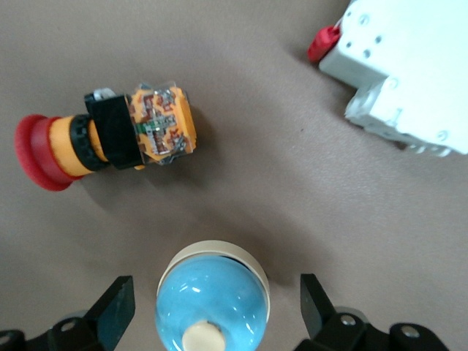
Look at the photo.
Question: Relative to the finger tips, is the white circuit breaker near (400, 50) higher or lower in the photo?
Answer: higher

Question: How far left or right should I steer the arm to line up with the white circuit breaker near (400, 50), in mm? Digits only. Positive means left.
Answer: -73

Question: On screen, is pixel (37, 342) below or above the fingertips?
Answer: below

